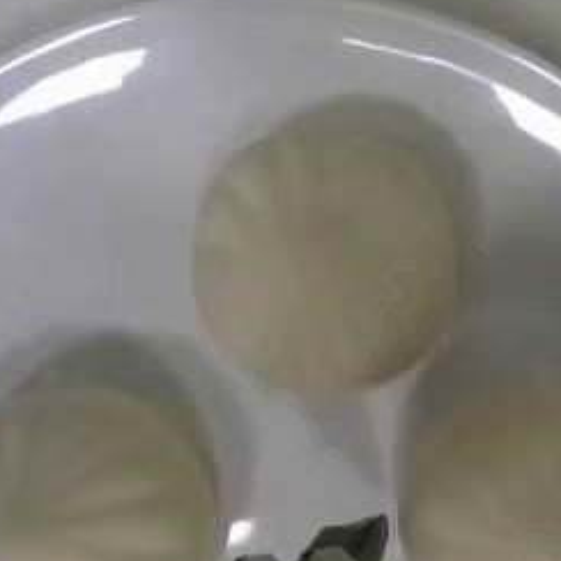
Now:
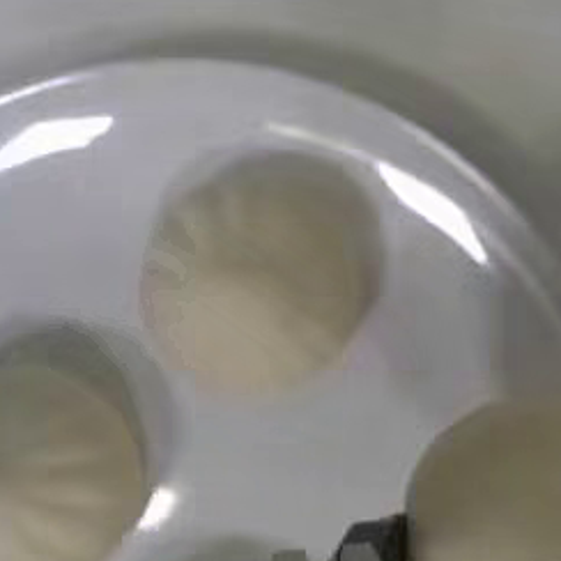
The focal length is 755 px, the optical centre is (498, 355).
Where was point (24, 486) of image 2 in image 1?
[71, 533]
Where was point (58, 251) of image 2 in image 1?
[90, 242]
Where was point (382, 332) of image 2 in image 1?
[492, 299]
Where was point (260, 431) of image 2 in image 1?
[355, 439]
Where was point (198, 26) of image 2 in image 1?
out of view
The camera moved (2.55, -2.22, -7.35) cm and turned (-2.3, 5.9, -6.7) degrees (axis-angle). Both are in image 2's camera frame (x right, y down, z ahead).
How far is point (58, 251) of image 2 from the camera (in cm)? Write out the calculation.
Same point in image 1: (90, 242)
Lens distortion: small
Corrected for the turn = (90, 242) rotated by (2.3, -5.9, 6.7) degrees = (-1, 147)
Parallax in y = 147 - 251 = -104 px
Pixels from centre = 147 - 355 = -208 px
Depth = (focal length * move down - pixels from centre * move ahead) / parallax = (755 * (-2.22) - (-208) * (-7.35)) / (-104) = (-1676.1 - 1528.8) / (-104) = -3204.9 / (-104) = 30.8 cm
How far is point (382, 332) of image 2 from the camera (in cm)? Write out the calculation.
Same point in image 1: (492, 299)
Lens distortion: small
Corrected for the turn = (492, 299) rotated by (2.3, -5.9, 6.7) degrees = (422, 263)
Parallax in y = 263 - 332 = -69 px
Pixels from centre = 263 - 355 = -92 px
Depth = (focal length * move down - pixels from centre * move ahead) / parallax = (755 * (-2.22) - (-92) * (-7.35)) / (-69) = (-1676.1 - 676.2) / (-69) = -2352.3 / (-69) = 34.1 cm
